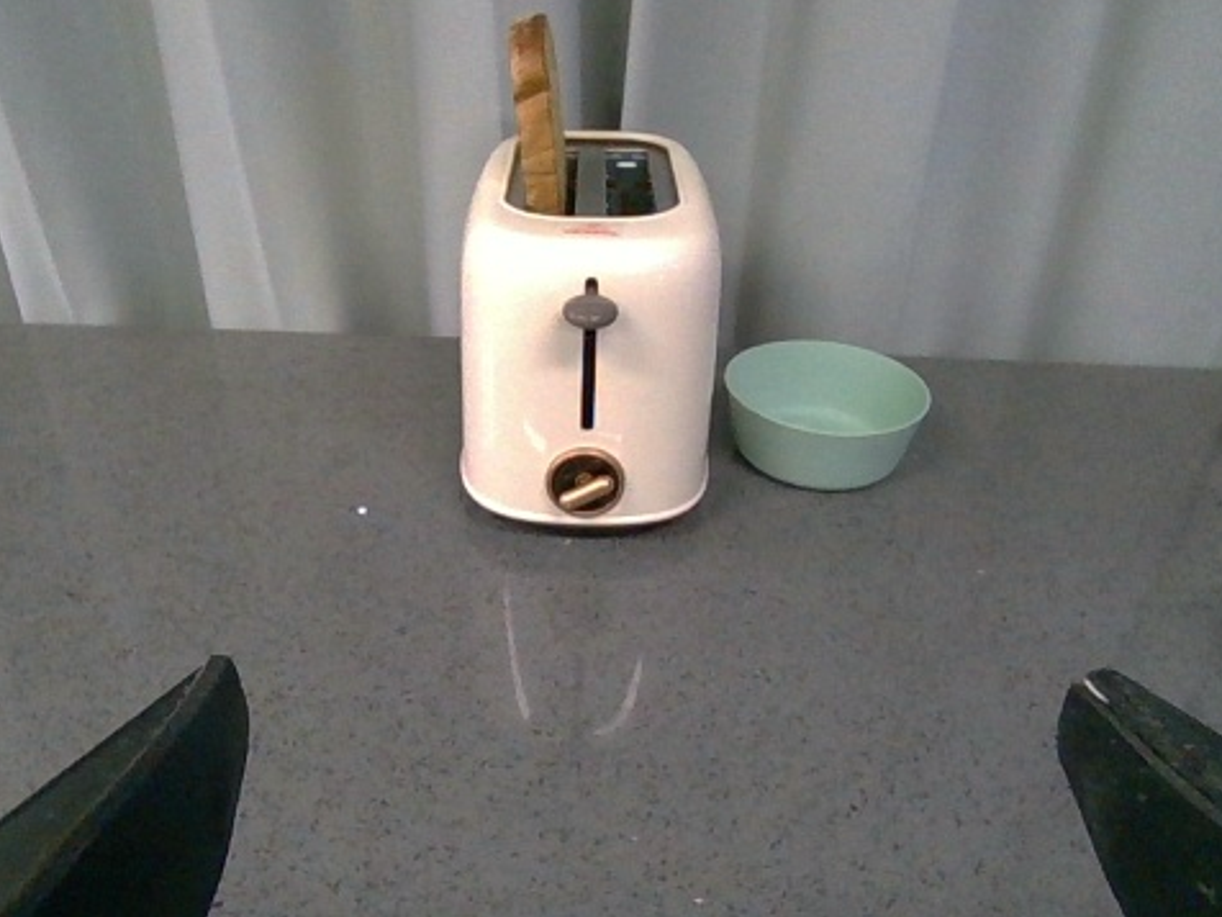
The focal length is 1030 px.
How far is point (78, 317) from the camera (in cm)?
77.6
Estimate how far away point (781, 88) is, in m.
0.675
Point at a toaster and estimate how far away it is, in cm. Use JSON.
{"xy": [591, 304], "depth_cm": 45.3}
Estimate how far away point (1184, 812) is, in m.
0.082
